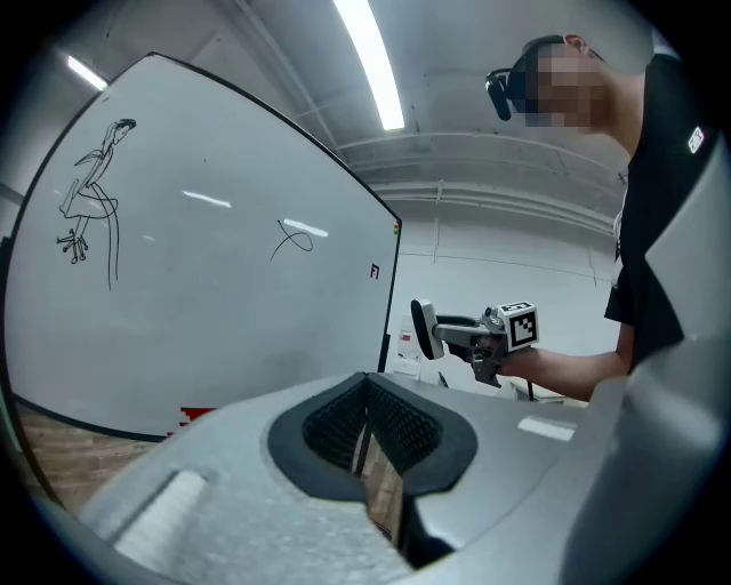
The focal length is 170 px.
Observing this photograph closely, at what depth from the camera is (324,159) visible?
0.526 m

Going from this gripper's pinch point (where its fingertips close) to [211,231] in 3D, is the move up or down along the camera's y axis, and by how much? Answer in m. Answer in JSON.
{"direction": "up", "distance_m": 0.185}

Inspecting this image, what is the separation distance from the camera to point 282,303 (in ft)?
1.415

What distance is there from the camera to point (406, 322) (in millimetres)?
1976

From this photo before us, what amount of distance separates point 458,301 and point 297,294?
2.021 metres

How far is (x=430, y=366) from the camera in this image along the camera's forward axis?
188.5 cm

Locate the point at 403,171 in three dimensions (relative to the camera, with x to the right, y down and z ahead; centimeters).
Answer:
(58.6, -184.1, 233.1)

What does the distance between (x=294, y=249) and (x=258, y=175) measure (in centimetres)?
22.9

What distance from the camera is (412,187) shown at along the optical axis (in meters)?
2.045

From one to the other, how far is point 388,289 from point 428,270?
1.588m

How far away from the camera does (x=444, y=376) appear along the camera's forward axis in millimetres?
1797

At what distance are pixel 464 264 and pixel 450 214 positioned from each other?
816 mm

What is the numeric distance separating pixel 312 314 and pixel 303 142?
0.576 metres

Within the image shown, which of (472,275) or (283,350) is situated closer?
(283,350)

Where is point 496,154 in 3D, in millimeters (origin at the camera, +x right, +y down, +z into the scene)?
(1678, -1753, 1553)

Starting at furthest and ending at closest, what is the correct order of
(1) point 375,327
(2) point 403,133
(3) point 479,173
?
1. (3) point 479,173
2. (2) point 403,133
3. (1) point 375,327

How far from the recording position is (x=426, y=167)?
6.984 feet

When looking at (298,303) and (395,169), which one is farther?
(395,169)

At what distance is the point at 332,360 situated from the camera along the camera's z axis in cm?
55.9

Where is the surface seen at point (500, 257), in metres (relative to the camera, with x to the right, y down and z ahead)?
(1.755, -0.430, 1.891)

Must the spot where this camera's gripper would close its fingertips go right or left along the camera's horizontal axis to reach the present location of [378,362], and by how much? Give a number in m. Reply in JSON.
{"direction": "right", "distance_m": 0.051}

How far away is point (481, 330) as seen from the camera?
0.858ft

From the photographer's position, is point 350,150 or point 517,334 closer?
point 517,334

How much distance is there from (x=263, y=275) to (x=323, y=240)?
0.739 ft

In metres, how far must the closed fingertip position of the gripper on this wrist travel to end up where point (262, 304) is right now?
0.384

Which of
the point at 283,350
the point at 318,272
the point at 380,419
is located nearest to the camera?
the point at 380,419

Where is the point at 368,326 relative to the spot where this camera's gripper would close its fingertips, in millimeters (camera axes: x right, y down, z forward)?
(2, 95, 595)
